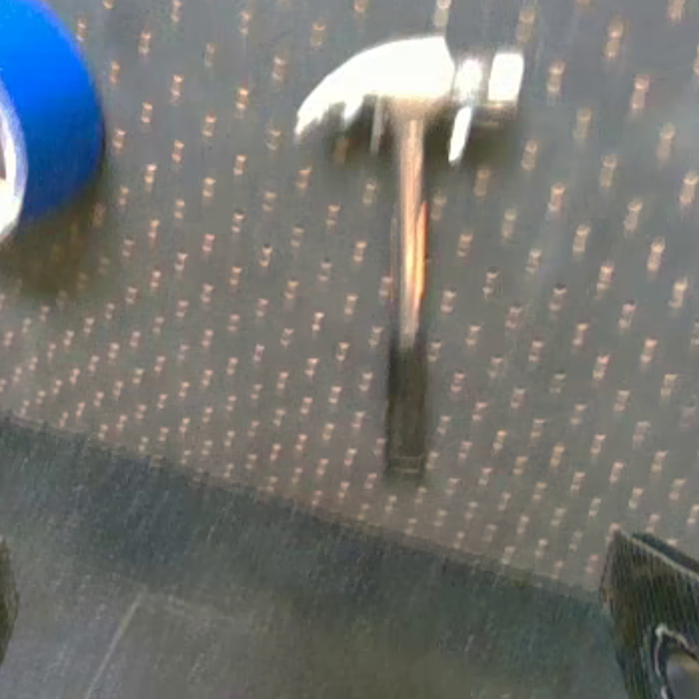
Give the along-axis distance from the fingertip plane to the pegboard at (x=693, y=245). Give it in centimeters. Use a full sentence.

The forward offset of the pegboard at (x=693, y=245) from the gripper's fingertips along the tool axis is 14.0 centimeters.

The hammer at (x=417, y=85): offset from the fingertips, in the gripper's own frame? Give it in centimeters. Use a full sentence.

In the gripper's own frame, the offset from the fingertips to the hammer at (x=417, y=85) is 3.2 centimeters to the right, 4.7 centimeters up and 15.5 centimeters forward.

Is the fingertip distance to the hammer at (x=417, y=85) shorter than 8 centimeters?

no

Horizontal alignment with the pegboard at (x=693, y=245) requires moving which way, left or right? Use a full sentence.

With respect to the fingers, the pegboard at (x=693, y=245) is located on the right.

